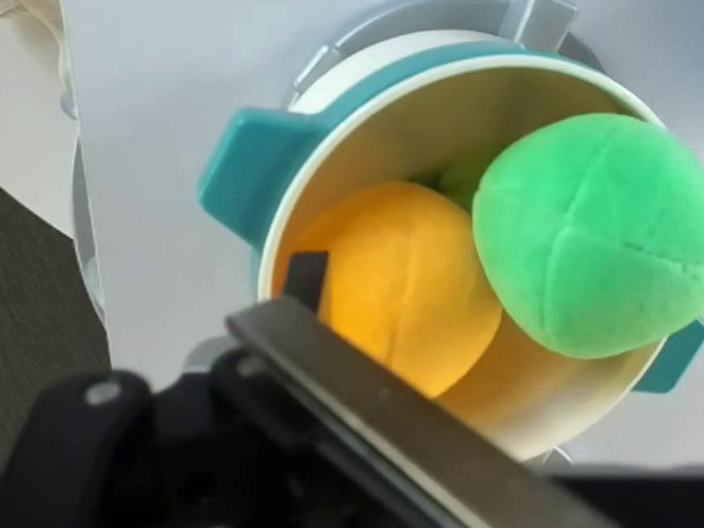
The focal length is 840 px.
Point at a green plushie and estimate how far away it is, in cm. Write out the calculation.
Position in the image: (603, 241)
Edges: (554, 123), (650, 342)
Size in pixels = sqrt((650 - 554)**2 + (342 - 123)**2) = 239 px
Actual size ~ 5.8 cm
Distance = focal length * actual size / size in pixels = 840 * 5.8 / 239 = 20.4 cm
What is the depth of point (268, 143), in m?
0.200
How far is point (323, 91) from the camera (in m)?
0.228
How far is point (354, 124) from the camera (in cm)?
20.1
